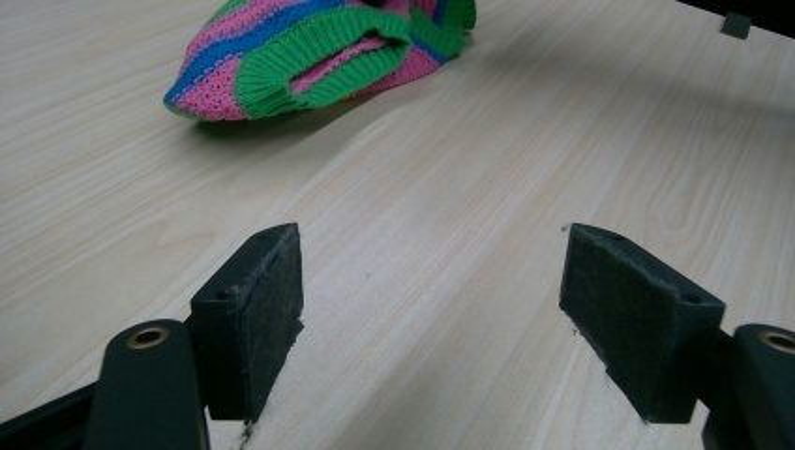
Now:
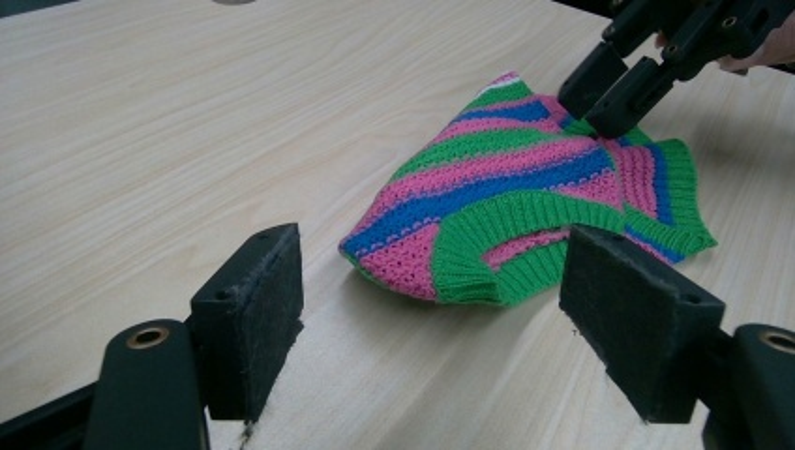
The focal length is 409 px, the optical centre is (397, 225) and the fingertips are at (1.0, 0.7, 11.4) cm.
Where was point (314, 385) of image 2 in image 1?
[299, 370]
